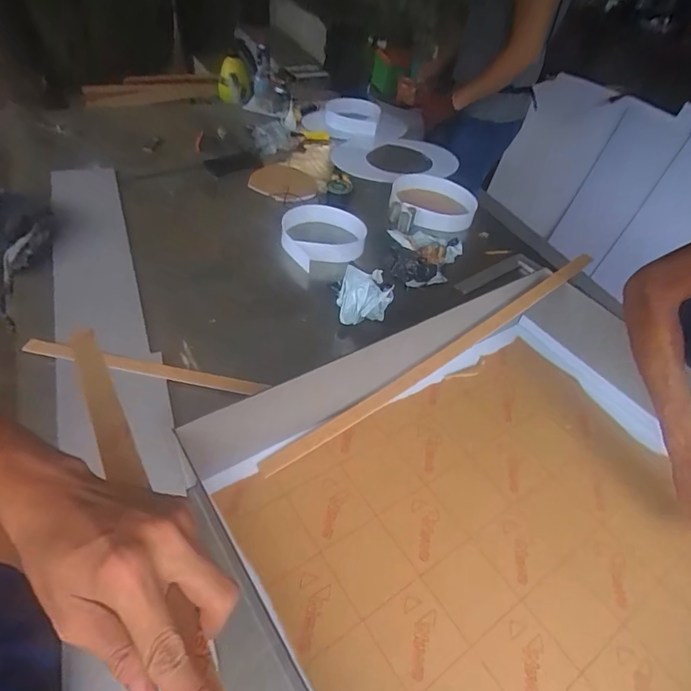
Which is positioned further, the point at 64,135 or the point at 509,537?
the point at 64,135

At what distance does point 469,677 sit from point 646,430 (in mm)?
520

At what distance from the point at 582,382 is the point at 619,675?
0.475m

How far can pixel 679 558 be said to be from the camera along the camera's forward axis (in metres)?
0.673

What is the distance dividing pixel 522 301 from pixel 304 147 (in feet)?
2.789

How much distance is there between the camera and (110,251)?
4.209 ft

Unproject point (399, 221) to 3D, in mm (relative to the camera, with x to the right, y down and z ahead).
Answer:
(137, -316, 1185)

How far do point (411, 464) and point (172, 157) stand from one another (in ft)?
3.381

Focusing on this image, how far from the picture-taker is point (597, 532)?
689mm

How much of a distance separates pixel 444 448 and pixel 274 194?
819 millimetres

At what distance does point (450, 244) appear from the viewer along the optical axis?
106.5cm

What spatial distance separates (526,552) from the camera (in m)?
0.660

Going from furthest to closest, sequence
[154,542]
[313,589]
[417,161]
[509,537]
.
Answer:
1. [417,161]
2. [509,537]
3. [313,589]
4. [154,542]

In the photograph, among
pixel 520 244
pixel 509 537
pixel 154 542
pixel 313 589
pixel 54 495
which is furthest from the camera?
pixel 520 244

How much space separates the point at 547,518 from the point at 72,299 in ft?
4.671

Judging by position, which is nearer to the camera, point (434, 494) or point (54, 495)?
point (54, 495)

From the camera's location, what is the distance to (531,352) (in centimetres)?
92.7

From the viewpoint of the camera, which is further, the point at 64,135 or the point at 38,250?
the point at 64,135

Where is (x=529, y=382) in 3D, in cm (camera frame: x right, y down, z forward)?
(34.3, 7.0, 86.8)

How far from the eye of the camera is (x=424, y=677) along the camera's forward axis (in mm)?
556

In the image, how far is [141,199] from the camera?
3.729 feet

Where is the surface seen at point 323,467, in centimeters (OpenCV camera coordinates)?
(-3.4, 18.9, 72.1)

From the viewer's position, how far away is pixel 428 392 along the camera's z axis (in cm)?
84.2
